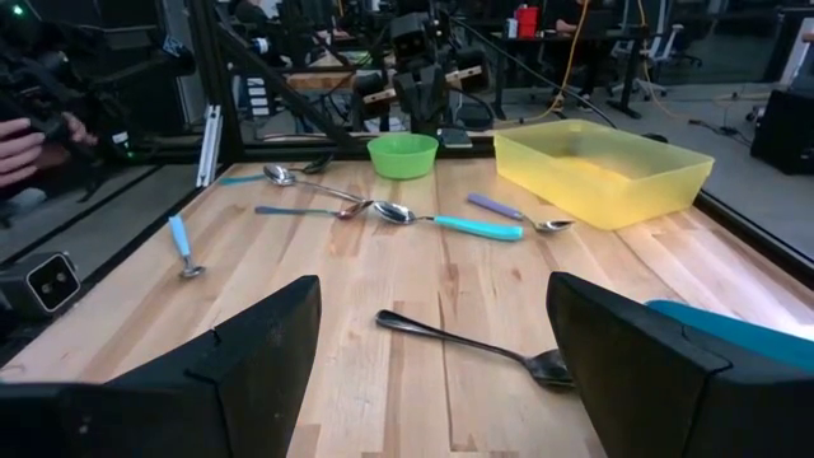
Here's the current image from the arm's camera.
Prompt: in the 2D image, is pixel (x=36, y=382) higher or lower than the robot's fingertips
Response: Lower

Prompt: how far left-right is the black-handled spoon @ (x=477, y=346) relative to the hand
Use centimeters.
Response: Right by 4.9cm

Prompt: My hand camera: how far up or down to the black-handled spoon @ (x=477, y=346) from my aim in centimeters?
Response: Down by 15.6cm

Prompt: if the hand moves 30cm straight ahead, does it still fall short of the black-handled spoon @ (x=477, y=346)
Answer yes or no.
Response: No

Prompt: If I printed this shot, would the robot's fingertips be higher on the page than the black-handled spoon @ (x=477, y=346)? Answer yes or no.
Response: Yes

